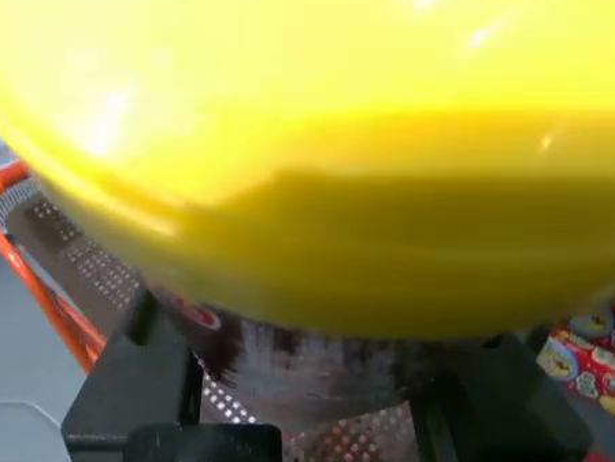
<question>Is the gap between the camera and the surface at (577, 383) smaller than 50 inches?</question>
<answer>Yes.</answer>
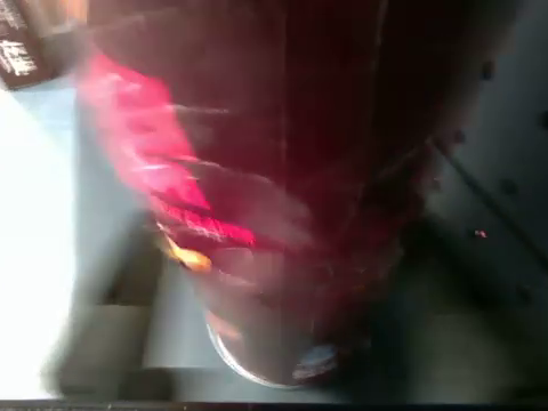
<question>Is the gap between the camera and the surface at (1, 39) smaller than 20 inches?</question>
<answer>Yes.</answer>
